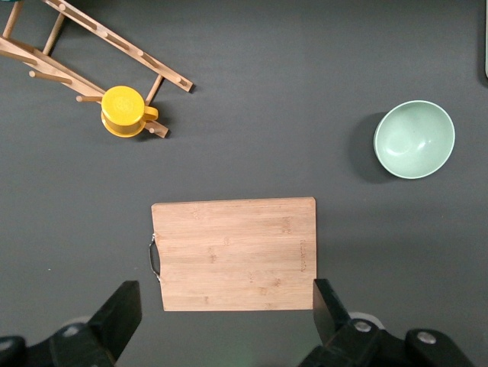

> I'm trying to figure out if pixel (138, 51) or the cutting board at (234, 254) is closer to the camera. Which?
pixel (138, 51)
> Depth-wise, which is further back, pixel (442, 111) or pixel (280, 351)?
pixel (280, 351)
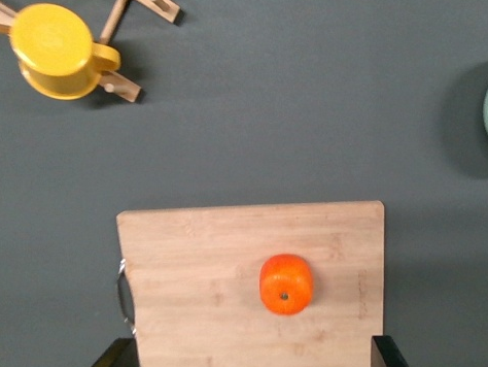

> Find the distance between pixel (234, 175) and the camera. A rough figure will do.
approx. 497mm
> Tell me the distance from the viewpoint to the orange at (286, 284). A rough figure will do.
approx. 437mm
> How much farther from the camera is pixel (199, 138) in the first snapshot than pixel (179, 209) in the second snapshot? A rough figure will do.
78mm
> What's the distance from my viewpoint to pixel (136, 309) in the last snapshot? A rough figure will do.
approx. 534mm
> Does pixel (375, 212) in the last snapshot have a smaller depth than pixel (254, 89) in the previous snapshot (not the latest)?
yes
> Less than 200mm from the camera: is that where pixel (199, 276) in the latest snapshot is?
no
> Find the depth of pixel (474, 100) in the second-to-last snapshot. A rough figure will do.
approx. 541mm
